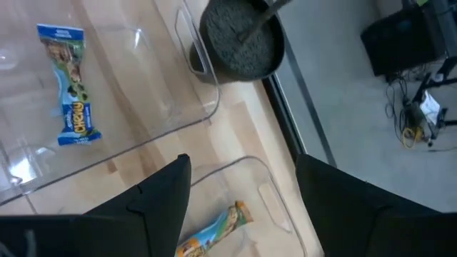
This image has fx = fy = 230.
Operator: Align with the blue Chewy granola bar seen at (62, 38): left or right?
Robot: Hmm, left.
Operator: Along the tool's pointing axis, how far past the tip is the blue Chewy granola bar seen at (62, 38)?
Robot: Estimated 17.5 centimeters.
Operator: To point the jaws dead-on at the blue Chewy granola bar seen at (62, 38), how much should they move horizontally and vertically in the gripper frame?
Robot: Move the gripper 19.1 centimeters left and 5.9 centimeters up.
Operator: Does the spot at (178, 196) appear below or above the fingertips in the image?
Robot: In the image, the spot at (178, 196) is below the fingertips.
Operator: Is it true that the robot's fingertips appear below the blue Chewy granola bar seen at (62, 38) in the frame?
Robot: Yes.
